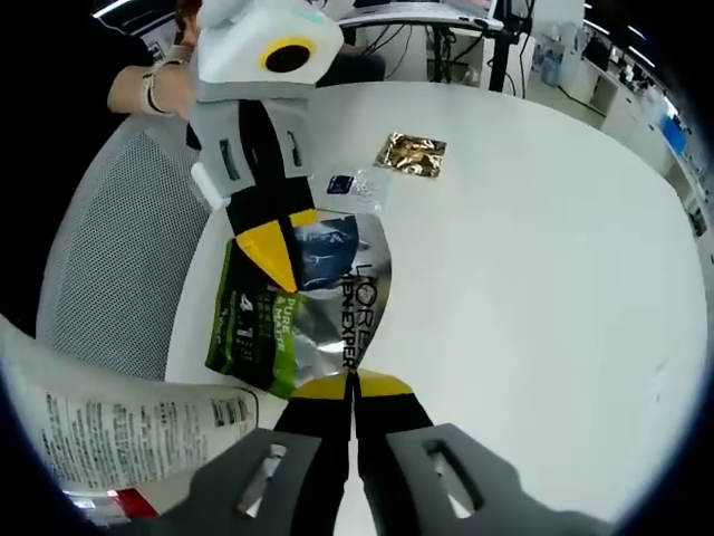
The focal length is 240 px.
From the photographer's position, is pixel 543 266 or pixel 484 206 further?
pixel 484 206

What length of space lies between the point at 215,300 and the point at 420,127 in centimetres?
27.6

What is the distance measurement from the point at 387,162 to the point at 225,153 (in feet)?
0.508

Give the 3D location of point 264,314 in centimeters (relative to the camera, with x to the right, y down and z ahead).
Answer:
(-6.1, 3.2, 14.9)

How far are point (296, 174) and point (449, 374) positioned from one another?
16.2 centimetres

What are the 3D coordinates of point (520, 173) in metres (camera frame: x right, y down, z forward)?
(0.172, -0.097, 0.186)

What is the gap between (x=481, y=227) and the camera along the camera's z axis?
17.0cm

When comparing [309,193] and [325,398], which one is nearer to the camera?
[325,398]

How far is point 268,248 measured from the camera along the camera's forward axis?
0.124 meters

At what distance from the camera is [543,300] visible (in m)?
0.137

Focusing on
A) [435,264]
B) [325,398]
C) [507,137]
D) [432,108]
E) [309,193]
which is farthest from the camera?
[432,108]

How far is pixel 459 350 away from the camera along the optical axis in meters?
0.139

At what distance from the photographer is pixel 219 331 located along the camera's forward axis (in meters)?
0.158

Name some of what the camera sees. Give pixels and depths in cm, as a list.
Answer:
- silver-green sachet [307,307]: 13.7 cm
- white bench [536,246]: 15.5 cm

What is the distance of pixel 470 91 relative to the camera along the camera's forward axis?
26.1 cm

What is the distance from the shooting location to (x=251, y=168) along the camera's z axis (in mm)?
117

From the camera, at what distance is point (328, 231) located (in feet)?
0.442

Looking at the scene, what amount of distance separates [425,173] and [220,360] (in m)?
0.240
